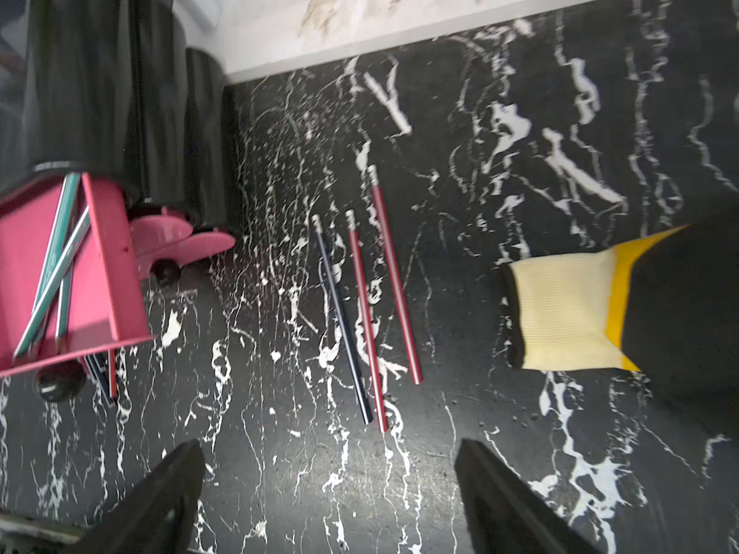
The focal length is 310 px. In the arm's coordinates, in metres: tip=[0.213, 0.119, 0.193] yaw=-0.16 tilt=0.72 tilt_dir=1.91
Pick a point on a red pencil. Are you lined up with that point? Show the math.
Red pencil: pixel (351, 220)
Going straight down, the gripper lands at: (415, 378)
Offset right in the picture ≈ -0.055 m
Offset up in the picture ≈ 0.134 m
Picture right, in the arm's axes = (cos(yaw), sin(yaw)) = (cos(-0.16), sin(-0.16)) = (0.987, -0.159)
Picture up, in the arm's axes = (-sin(yaw), cos(yaw)) = (0.159, 0.987)
Move = offset right × picture right + offset up × picture up = -0.055 × (0.987, -0.159) + 0.134 × (0.159, 0.987) = (-0.033, 0.141) m
Goal = tip + move = (0.213, 0.119) + (-0.033, 0.141) = (0.180, 0.260) m
Distance to move = √((-0.033)² + 0.141²) = 0.145 m
Lined up (within 0.02 m)? 0.145 ≥ 0.02, so no
